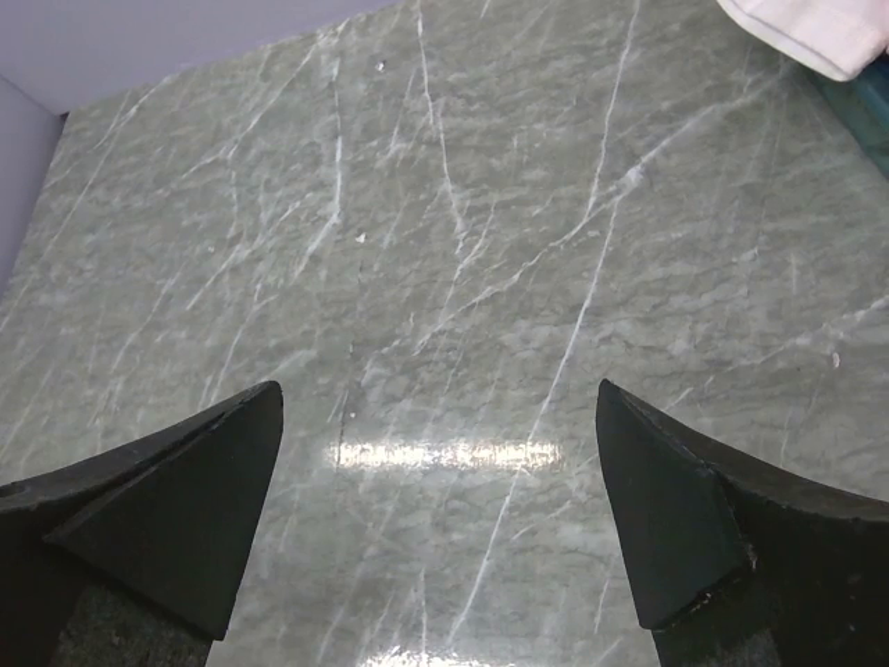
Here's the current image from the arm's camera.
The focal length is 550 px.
Q: How far to the side of the end effector does the pink cloth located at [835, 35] lie? Measure in centimetres. Round it.
A: 21 cm to the right or so.
Q: After going 9.5 cm forward, am I still short of the pink cloth?
A: yes
